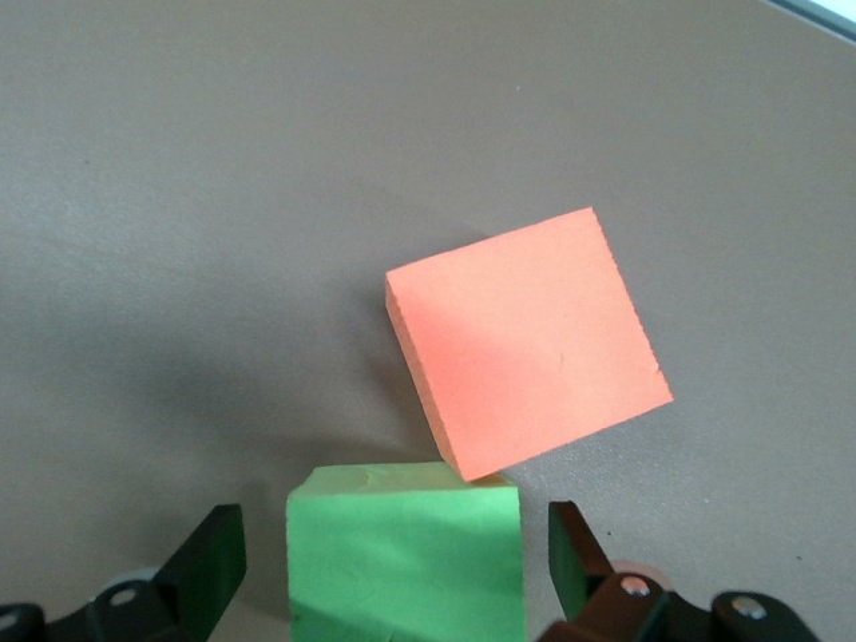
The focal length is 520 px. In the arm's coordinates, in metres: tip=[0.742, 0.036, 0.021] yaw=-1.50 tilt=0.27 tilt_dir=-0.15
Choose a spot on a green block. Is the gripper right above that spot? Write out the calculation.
Green block: pixel (400, 542)
Going straight down, the gripper lands at: (397, 511)
Offset right in the image ≈ 0.001 m
Offset up in the image ≈ -0.001 m
Image right, in the arm's axes = (cos(yaw), sin(yaw)) = (cos(-1.50), sin(-1.50)) = (0.071, -0.997)
Image up, in the arm's axes = (-sin(yaw), cos(yaw)) = (0.997, 0.071)
Move = offset right × image right + offset up × image up = 0.001 × (0.071, -0.997) + (-0.001) × (0.997, 0.071) = (-0.001, -0.001) m
Target = tip + move = (0.742, 0.036) + (-0.001, -0.001) = (0.741, 0.035) m
Distance to move = √((-0.001)² + (-0.001)²) = 0.001 m
Lined up (within 0.02 m)? 0.001 < 0.02, so yes
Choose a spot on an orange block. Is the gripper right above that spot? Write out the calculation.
Orange block: pixel (528, 343)
Going straight down, the gripper lands at: (397, 511)
Offset right in the image ≈ 0.036 m
Offset up in the image ≈ 0.050 m
Image right, in the arm's axes = (cos(yaw), sin(yaw)) = (cos(-1.50), sin(-1.50)) = (0.071, -0.997)
Image up, in the arm's axes = (-sin(yaw), cos(yaw)) = (0.997, 0.071)
Move = offset right × image right + offset up × image up = 0.036 × (0.071, -0.997) + 0.050 × (0.997, 0.071) = (0.052, -0.032) m
Target = tip + move = (0.742, 0.036) + (0.052, -0.032) = (0.794, 0.004) m
Distance to move = √(0.052² + (-0.032)²) = 0.061 m
Lined up (within 0.02 m)? 0.061 ≥ 0.02, so no
